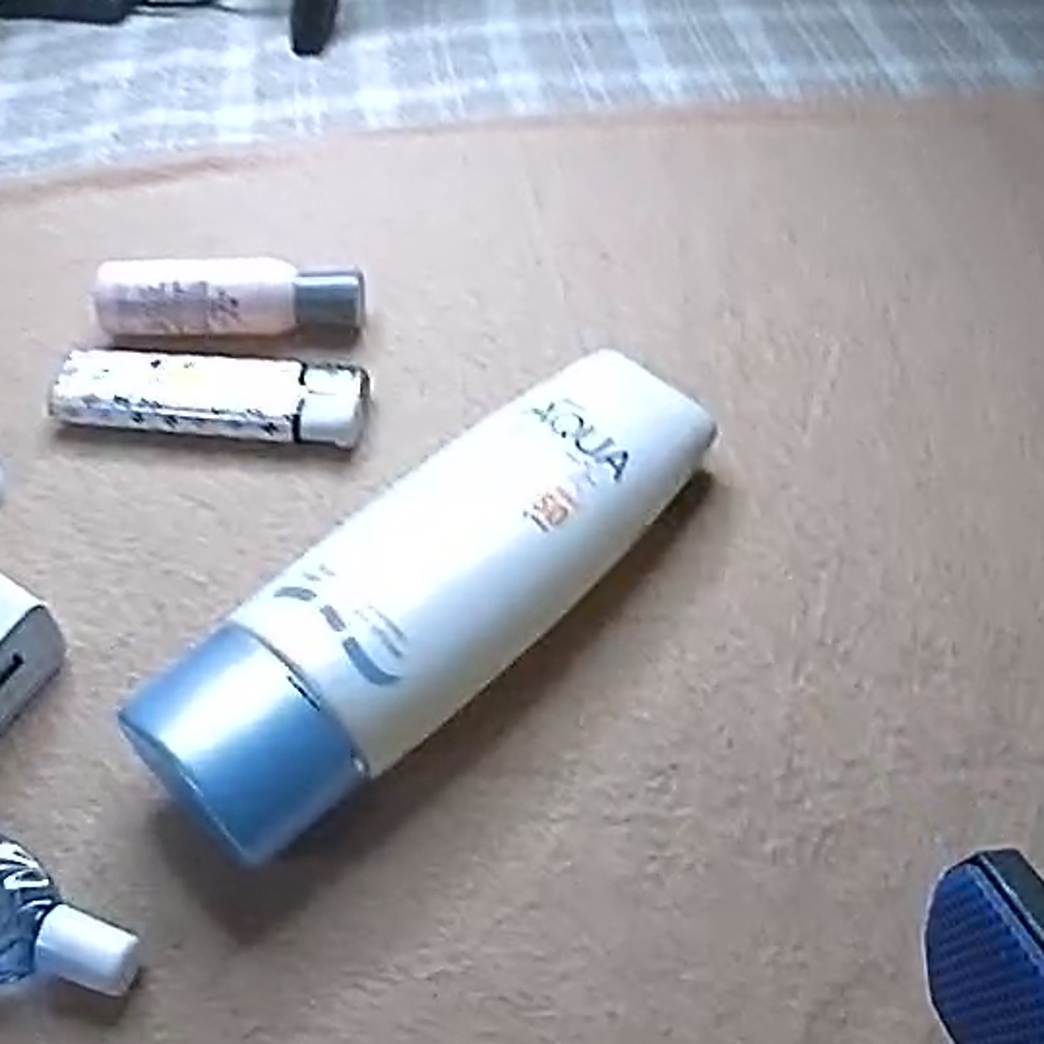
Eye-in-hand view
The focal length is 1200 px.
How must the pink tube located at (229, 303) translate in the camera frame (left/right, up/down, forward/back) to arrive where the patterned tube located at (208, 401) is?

Left by 0.1 inches; down by 1.1 inches; back by 0.6 inches

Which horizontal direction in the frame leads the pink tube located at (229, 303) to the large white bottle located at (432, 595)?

Right

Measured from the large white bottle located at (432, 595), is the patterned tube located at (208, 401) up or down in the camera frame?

Up

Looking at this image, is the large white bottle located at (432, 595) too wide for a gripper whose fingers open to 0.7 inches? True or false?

True

